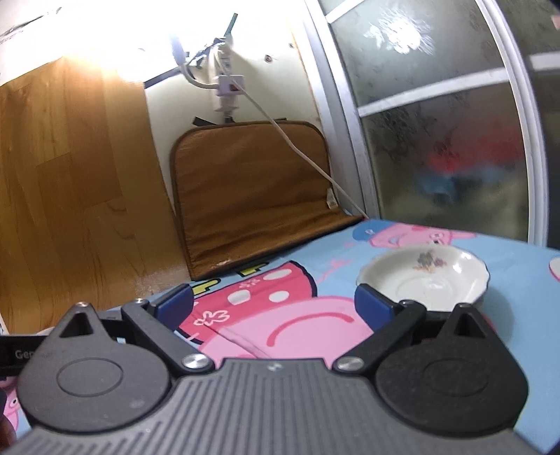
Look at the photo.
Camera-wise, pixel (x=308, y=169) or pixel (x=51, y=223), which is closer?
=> pixel (x=51, y=223)
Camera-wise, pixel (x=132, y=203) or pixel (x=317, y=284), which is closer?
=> pixel (x=317, y=284)
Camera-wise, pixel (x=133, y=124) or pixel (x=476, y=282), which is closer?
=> pixel (x=476, y=282)
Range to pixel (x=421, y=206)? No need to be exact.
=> ~20 inches
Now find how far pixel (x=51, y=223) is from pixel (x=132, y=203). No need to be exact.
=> ~7 inches
